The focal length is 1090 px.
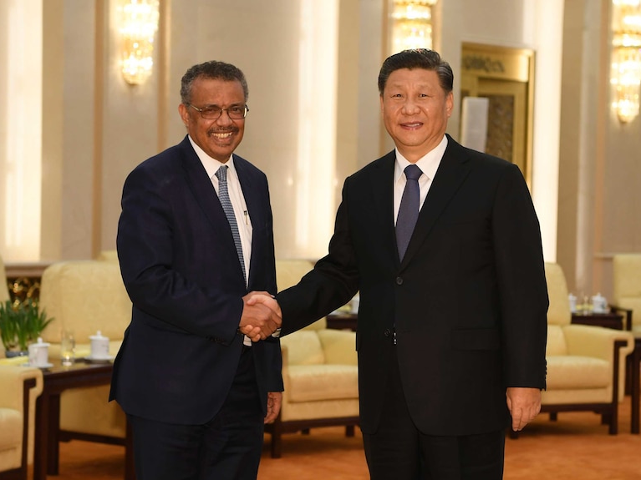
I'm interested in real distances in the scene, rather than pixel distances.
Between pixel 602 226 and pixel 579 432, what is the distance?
15.0ft

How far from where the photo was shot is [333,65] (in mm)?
9656

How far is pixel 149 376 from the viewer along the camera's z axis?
2.88m

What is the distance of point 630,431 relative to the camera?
23.3 feet

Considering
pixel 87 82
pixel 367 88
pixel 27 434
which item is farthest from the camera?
pixel 367 88

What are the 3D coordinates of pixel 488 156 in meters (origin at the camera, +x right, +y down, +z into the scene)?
(0.45, -0.22, 2.89)

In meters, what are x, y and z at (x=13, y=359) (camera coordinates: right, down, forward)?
(-1.45, 0.56, 5.15)

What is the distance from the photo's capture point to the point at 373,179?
2956 mm

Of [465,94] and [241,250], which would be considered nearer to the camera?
[241,250]

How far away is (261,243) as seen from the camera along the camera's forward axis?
3.04 metres

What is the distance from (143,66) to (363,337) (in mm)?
5677

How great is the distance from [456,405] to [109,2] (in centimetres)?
608

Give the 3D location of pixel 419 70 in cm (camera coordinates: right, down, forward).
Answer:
(26, -44, 281)

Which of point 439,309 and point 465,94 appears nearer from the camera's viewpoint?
point 439,309

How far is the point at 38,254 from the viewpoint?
802 cm

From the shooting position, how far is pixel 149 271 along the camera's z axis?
9.21ft

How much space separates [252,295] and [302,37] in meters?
6.95

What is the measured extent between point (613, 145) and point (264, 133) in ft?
13.1

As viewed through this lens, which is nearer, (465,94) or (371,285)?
(371,285)

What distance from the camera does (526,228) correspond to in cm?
276

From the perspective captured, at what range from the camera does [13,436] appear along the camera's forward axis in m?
4.62

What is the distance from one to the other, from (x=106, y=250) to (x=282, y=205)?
6.48 ft

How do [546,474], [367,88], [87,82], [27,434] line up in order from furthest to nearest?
[367,88]
[87,82]
[546,474]
[27,434]
